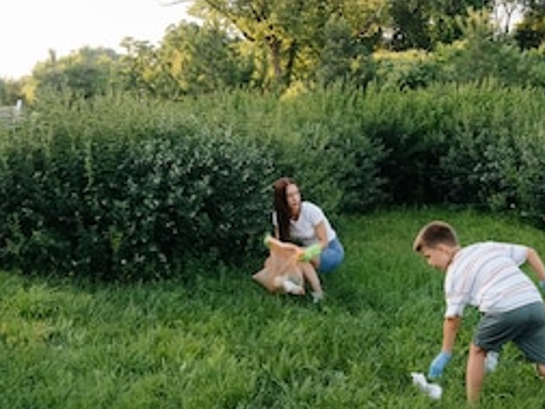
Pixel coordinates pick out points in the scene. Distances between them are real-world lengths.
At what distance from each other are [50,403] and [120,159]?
360 centimetres

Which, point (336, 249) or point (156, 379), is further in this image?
point (336, 249)

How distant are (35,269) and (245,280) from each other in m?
2.18

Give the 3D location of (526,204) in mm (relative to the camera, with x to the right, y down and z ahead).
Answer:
(3791, -43, 12032)

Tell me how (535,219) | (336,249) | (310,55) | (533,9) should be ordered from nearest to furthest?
(336,249)
(535,219)
(310,55)
(533,9)

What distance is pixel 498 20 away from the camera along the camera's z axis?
4901 cm

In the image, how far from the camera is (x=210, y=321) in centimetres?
607

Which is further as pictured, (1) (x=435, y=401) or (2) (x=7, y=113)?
(2) (x=7, y=113)

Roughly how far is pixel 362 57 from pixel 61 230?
82.2 feet

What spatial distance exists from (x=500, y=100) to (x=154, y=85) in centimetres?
1477

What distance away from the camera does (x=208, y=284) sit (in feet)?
23.7

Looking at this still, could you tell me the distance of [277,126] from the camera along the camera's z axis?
34.5ft

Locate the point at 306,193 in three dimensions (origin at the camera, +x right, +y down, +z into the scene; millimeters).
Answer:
(421, -161, 10137)

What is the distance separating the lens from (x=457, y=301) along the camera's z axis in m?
4.66

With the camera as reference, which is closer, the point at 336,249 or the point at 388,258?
the point at 336,249

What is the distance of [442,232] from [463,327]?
5.32 ft

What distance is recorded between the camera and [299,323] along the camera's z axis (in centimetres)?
610

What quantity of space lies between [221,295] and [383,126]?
837cm

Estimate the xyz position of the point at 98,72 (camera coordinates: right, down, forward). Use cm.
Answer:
(-1600, -1214, 6584)

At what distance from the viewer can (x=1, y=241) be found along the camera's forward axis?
7.68 metres

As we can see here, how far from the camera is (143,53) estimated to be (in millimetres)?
31775

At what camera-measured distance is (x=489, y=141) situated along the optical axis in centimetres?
1364

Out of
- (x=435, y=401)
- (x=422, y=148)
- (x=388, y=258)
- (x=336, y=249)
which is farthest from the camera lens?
(x=422, y=148)
